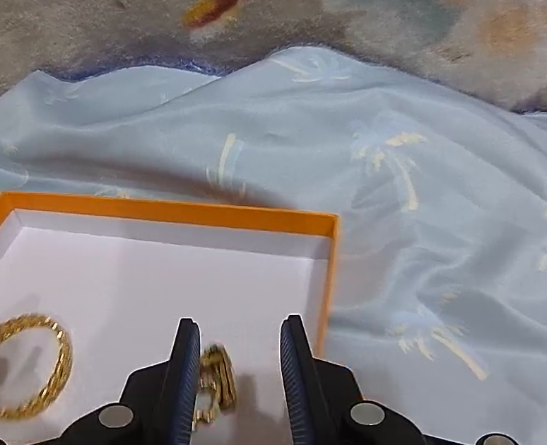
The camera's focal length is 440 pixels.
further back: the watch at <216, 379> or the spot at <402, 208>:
The spot at <402, 208>
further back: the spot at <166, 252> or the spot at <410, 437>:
The spot at <166, 252>
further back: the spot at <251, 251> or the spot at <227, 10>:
The spot at <227, 10>
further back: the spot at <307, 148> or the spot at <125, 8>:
The spot at <125, 8>
